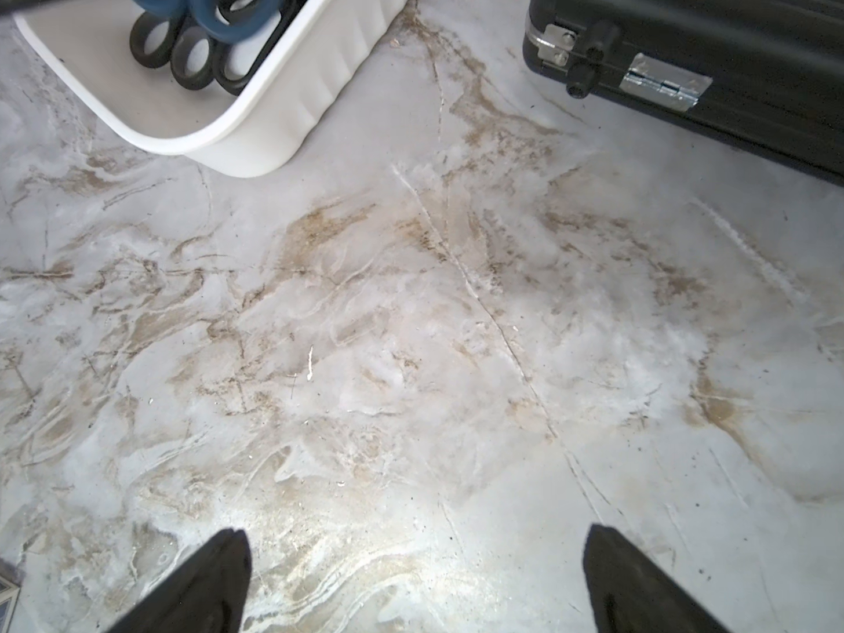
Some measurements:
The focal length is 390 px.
**Question:** depth of the black case at 842,68
Answer in a sentence.
**Answer:** The depth is 13.7 cm.

**Question:** How far does the white storage box at 243,133 sit from the gripper fingertips? Tell me briefly.
**Answer:** Around 18.3 cm, I'd say.

**Question:** Which direction, left or right, aligns the end effector with the black case at 842,68? Tell me briefly.
**Answer:** Easy: right.

